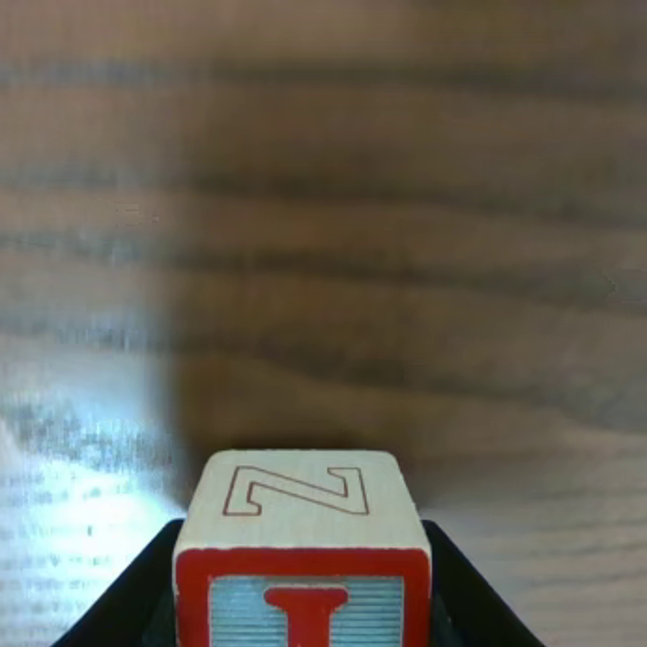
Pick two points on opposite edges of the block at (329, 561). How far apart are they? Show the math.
Real size ≈ 2.9 cm
Edges: (174, 561), (431, 561)
Size in the image = 431 − 174 = 257 px
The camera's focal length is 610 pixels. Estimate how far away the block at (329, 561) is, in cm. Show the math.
Depth = focal length × real size / size in the image = 610 × 2.9 / 257 = 6.9 cm
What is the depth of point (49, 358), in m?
0.098
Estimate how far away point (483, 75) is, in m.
0.089
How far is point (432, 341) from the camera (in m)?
0.098
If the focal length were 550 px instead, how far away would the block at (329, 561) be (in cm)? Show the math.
Depth = focal length × real size / size in the image = 550 × 2.9 / 257 = 6.2 cm
